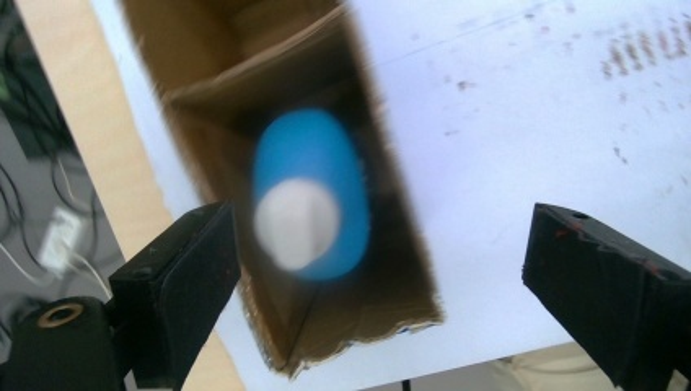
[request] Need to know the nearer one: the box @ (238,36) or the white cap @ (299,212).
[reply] the white cap
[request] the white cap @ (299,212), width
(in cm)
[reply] approximately 4.0 cm
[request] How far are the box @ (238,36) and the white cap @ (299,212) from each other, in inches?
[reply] approximately 9.4 in
